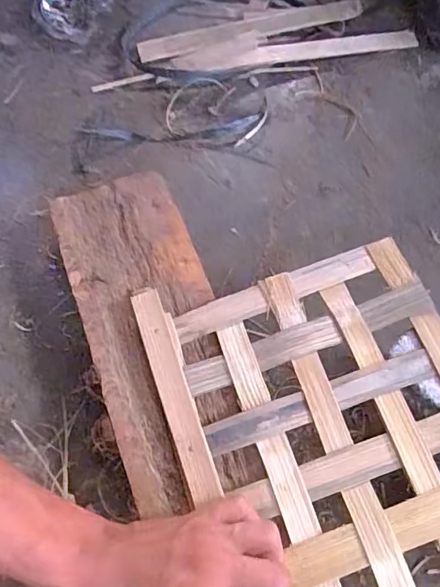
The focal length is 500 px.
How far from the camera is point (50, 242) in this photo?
0.548 meters

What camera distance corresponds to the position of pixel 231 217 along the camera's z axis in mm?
539

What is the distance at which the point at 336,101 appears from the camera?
0.616m

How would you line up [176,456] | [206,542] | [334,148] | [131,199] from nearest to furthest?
[206,542], [176,456], [131,199], [334,148]

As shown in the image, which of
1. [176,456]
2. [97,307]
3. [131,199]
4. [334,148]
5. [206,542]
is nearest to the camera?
[206,542]

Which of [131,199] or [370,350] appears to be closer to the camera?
[370,350]

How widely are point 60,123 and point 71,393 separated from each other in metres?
0.323

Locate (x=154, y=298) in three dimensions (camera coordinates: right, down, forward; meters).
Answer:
(-0.051, 0.008, 0.425)

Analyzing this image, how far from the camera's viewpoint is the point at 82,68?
0.674 meters

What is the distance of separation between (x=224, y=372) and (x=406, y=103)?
1.378 feet

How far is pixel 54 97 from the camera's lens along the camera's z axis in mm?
653

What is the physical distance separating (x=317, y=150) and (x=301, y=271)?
21.6 cm

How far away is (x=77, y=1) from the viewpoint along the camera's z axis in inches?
27.08

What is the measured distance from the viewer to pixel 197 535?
0.967ft

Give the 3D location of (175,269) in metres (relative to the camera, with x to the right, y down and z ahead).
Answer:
(-0.036, -0.017, 0.455)

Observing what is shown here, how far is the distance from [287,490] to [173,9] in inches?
24.42

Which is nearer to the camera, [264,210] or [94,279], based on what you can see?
[94,279]

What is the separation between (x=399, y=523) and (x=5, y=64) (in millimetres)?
666

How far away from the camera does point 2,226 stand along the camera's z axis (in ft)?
1.845

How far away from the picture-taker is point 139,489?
35.9 centimetres

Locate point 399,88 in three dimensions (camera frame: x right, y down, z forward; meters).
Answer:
(0.221, -0.242, 0.621)

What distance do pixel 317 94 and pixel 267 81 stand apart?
0.062 metres
